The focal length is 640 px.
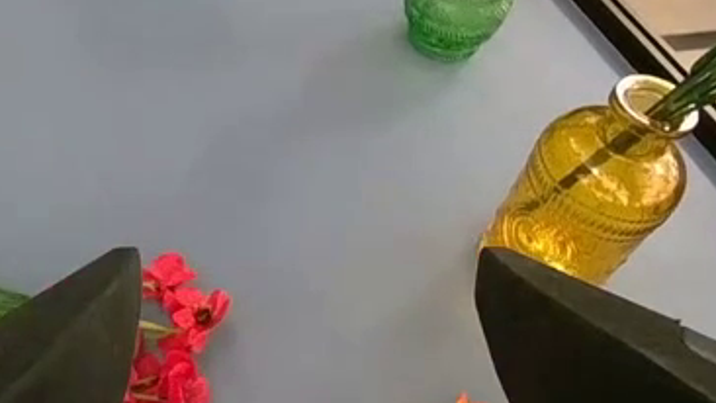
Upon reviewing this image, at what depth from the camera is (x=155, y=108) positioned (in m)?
0.394

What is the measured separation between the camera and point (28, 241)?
0.320 metres

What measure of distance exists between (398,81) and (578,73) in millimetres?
134

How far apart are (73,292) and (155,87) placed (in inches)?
13.73

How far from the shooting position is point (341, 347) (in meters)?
0.320

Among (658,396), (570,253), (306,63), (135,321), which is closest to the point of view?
(658,396)

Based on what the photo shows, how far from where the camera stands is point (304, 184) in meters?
0.377

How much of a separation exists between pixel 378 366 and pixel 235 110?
0.612 feet

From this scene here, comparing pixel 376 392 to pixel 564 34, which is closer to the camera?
pixel 376 392

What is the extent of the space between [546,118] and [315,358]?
238 mm

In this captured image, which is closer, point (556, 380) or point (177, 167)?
point (556, 380)

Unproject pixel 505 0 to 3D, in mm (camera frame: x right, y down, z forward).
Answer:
(95, -132, 428)

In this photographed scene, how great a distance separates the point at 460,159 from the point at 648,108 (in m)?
0.148

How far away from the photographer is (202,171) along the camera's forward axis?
1.213ft

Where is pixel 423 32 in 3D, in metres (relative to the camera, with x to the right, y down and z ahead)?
(0.044, -0.119, 0.451)

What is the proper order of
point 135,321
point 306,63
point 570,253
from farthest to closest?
1. point 306,63
2. point 570,253
3. point 135,321

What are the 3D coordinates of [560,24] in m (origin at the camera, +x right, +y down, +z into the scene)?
(0.155, -0.138, 0.515)

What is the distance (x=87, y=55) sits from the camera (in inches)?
16.19

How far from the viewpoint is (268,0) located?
479 mm

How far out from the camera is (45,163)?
352 millimetres

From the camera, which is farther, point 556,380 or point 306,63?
point 306,63

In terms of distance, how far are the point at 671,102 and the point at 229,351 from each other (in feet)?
0.716

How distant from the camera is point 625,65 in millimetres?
496
